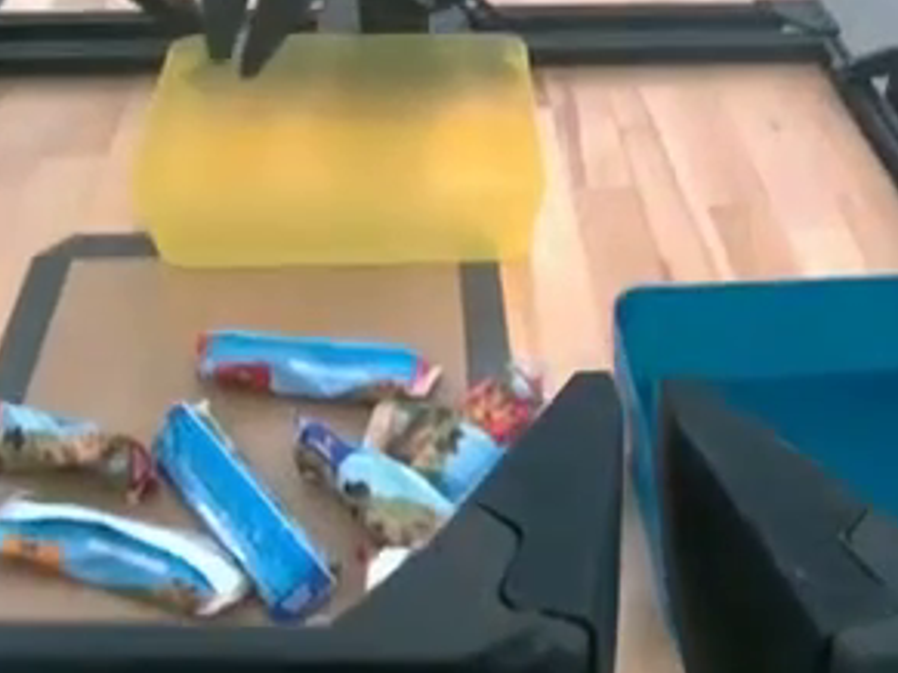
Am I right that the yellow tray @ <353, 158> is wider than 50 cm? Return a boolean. False
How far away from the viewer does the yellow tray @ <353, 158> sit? 67.0 cm
